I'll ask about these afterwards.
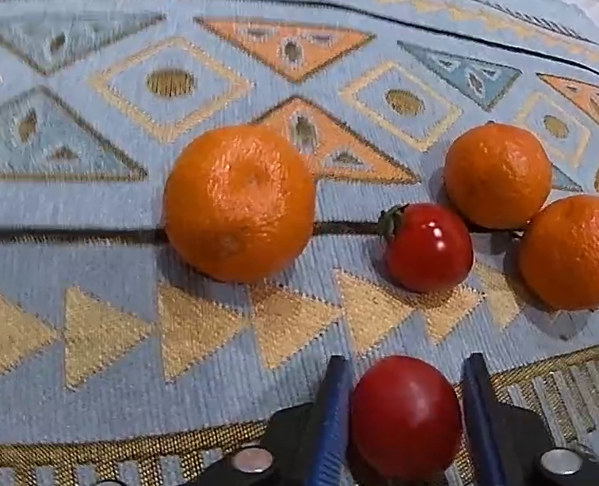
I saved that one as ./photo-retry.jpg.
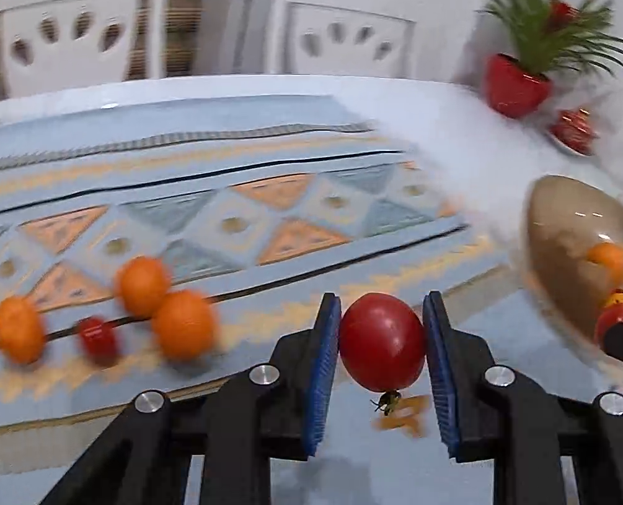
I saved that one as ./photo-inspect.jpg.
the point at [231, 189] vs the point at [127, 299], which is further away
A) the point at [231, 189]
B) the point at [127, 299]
A
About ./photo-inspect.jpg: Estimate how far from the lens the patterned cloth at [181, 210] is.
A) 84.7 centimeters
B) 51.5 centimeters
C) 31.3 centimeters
C
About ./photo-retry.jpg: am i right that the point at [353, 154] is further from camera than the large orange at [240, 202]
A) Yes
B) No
A
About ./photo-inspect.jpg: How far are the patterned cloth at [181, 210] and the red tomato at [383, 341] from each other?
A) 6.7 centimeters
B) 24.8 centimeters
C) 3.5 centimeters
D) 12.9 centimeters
B
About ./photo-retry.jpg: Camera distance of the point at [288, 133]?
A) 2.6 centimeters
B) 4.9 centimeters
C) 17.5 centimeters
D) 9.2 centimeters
C
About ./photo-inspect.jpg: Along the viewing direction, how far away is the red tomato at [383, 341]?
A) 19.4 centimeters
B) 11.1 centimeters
B
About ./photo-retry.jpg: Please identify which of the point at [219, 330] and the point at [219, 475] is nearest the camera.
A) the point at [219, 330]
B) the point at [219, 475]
B
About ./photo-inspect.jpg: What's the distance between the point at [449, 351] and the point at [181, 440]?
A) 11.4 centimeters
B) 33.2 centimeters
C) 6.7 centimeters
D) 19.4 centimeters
C
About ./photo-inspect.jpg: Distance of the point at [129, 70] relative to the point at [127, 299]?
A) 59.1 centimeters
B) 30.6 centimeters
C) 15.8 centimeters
A
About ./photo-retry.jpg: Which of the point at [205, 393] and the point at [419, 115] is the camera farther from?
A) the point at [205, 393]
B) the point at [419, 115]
B
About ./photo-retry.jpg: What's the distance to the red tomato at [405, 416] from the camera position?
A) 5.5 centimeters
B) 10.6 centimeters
B
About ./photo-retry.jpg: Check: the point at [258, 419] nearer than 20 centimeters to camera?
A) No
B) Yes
B
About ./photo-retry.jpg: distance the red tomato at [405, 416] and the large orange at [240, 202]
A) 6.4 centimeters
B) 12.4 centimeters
A
